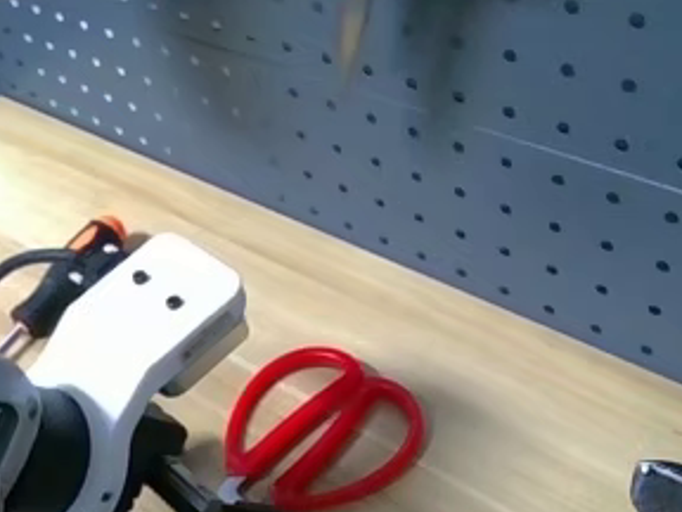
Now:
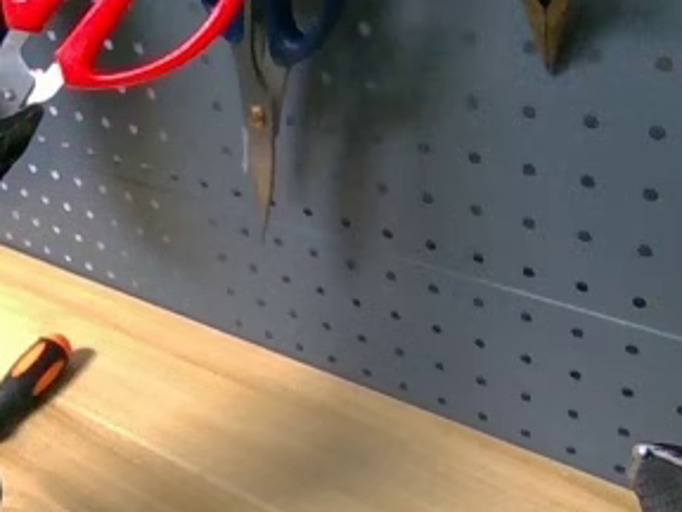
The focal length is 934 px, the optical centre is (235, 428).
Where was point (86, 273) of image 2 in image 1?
[140, 148]
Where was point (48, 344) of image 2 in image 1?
[100, 228]
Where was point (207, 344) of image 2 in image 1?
[279, 234]
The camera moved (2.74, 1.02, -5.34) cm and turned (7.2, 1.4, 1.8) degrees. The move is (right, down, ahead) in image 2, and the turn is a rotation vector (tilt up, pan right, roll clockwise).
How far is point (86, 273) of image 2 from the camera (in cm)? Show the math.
Match in image 1: (140, 148)
Lens distortion: small
With the camera's turn undone = (140, 148) rotated by (-7.2, -1.4, -1.8) degrees = (113, 275)
Disparity in x = 113 − 86 = 27 px
Pixels from centre = 113 − 235 = -122 px
Depth = (focal length × move right − pixels from centre × move ahead) ÷ disparity = (934 × 2.74 − (-122) × (-5.34)) ÷ 27 = (2559.16 − 651.48) ÷ 27 = 1907.68 ÷ 27 = 70.7 cm
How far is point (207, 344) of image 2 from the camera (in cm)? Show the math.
Match in image 1: (279, 234)
Lens distortion: small
With the camera's turn undone = (279, 234) rotated by (-7.2, -1.4, -1.8) degrees = (251, 353)
Disparity in x = 251 − 207 = 44 px
Pixels from centre = 251 − 235 = 16 px
Depth = (focal length × move right − pixels from centre × move ahead) ÷ disparity = (934 × 2.74 − 16 × (-5.34)) ÷ 44 = (2559.16 − (-85.44)) ÷ 44 = 2644.6 ÷ 44 = 60.1 cm
